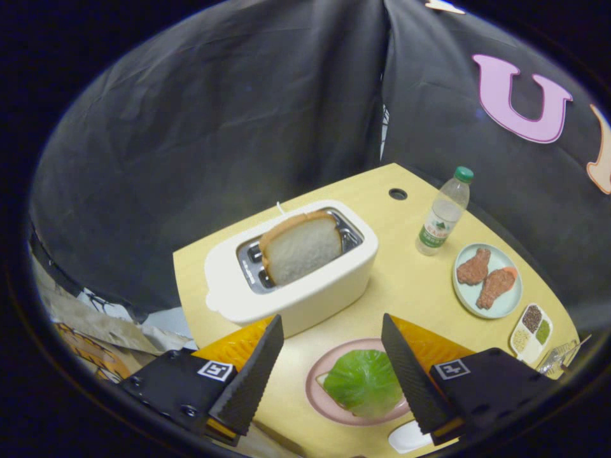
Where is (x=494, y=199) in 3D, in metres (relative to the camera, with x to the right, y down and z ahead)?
(0.569, -0.116, 0.436)

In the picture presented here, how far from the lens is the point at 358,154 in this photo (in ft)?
2.43

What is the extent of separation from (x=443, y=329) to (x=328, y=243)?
11.90 inches

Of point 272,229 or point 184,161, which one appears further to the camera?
point 184,161

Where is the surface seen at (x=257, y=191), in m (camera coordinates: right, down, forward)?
(-0.156, -0.138, 0.648)

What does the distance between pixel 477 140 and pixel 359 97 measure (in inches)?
16.13

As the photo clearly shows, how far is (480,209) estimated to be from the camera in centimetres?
50.3

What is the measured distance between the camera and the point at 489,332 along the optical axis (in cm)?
24.3

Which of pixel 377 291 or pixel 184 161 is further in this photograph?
pixel 184 161

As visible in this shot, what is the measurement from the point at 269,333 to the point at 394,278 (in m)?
0.34

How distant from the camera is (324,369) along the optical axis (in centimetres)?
25.9

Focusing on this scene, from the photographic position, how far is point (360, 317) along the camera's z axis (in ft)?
1.09

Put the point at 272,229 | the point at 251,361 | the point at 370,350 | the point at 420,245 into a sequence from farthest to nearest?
the point at 420,245 → the point at 370,350 → the point at 272,229 → the point at 251,361

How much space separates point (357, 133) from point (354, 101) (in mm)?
144

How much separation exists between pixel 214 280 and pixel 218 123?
45.7cm

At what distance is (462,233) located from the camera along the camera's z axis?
1.420 feet

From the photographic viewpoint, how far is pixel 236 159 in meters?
0.55

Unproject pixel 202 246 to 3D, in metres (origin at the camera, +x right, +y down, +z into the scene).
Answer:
(-0.263, 0.047, 0.479)

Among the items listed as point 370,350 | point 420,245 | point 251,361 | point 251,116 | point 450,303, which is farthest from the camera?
point 251,116

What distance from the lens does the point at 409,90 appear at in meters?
0.47

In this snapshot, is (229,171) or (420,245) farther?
(229,171)

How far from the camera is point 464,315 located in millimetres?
289

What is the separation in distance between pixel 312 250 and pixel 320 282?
4.2 centimetres
